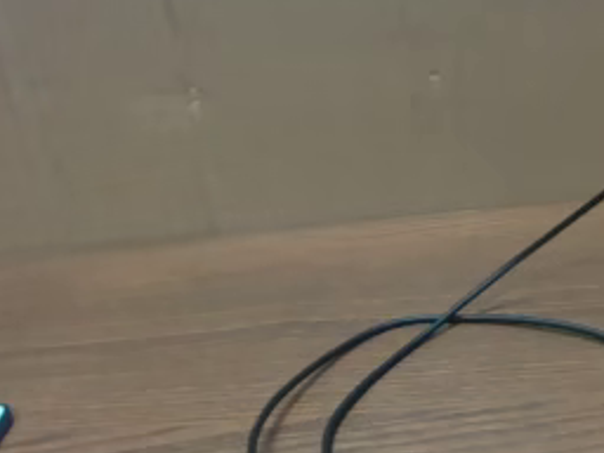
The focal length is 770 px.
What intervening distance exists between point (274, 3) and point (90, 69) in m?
0.159

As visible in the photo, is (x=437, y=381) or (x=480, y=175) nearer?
(x=437, y=381)

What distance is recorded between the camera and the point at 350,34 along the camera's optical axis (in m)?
0.587

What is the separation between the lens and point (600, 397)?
388 mm

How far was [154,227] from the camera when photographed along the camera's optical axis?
2.222 feet

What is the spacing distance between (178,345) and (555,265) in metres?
0.263

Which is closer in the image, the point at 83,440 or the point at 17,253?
the point at 83,440

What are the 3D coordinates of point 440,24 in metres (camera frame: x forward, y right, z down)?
(0.574, 0.105, -0.152)

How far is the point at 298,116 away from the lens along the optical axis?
619mm

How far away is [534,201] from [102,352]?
1.163 ft

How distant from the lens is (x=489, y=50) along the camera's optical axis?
576mm

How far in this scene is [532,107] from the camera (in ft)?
1.931

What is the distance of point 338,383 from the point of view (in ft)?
1.444

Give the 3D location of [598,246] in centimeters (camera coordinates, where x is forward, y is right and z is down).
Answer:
(53.6, 21.4, 1.4)

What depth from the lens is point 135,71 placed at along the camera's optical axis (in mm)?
624

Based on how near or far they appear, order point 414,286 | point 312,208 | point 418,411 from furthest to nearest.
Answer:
1. point 312,208
2. point 414,286
3. point 418,411

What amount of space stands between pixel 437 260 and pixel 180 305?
0.620ft

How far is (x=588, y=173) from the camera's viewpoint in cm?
60.3

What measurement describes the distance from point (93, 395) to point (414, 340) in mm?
198

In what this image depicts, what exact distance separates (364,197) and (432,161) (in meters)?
0.064

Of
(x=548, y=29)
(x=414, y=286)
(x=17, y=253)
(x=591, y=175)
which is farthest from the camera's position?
(x=17, y=253)

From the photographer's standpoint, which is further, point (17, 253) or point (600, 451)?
point (17, 253)

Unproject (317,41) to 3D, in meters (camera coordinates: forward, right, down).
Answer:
(0.592, 0.013, -0.142)
